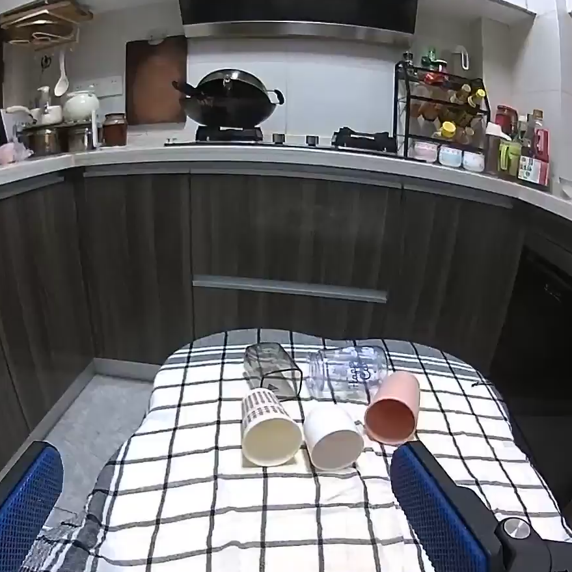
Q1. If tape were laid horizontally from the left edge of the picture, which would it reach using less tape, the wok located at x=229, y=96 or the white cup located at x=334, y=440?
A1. the wok

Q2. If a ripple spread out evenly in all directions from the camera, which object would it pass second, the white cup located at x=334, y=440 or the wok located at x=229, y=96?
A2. the wok

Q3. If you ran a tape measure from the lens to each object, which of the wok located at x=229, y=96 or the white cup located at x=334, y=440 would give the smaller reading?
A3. the white cup

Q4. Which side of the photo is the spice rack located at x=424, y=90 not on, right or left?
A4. left

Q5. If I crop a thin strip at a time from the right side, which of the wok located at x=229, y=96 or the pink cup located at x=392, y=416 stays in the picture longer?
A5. the wok

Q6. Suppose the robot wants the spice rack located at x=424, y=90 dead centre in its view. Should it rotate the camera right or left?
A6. right

